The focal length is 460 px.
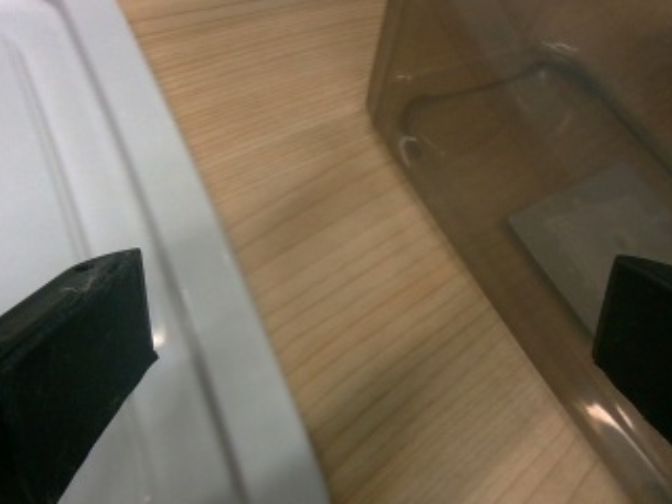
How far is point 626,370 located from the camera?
0.083m

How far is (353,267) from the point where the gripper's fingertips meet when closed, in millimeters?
31

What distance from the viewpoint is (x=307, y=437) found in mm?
119

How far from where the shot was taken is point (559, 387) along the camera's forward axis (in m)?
0.139

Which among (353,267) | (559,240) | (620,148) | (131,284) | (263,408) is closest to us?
(131,284)

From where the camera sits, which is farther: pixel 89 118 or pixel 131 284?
pixel 89 118

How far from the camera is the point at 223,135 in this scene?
15.6 cm

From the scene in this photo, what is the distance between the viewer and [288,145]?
0.159 m

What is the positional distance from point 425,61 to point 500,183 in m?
0.065

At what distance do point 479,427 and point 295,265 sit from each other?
0.071 metres

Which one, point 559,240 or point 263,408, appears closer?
point 263,408

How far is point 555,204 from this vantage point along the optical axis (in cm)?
17.3

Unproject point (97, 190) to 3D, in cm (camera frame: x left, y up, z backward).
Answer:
(7.3, 1.9, -13.7)

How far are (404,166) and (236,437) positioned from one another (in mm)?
106

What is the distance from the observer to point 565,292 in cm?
15.5

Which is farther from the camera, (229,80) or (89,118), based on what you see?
(229,80)

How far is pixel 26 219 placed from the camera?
0.128 meters

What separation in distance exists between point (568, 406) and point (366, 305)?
6.8 cm

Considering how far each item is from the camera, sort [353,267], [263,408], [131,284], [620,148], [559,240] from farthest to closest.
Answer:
1. [620,148]
2. [559,240]
3. [353,267]
4. [263,408]
5. [131,284]

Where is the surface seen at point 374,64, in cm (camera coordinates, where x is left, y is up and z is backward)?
(-1.6, 7.8, -18.8)

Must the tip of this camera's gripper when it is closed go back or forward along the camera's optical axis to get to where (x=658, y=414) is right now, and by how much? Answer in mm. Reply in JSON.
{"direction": "back", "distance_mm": 35}

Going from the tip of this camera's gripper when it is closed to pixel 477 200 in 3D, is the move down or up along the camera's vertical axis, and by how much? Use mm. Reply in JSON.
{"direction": "up", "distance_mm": 25}

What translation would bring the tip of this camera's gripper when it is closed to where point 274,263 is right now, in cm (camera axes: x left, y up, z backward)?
(2.7, 0.3, -2.6)

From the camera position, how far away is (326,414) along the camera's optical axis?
0.122 metres

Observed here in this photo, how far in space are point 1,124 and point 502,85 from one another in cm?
19.0

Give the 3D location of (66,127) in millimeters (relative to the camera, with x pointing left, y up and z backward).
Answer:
(87, 40, -144)

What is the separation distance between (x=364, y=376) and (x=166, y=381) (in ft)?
0.175
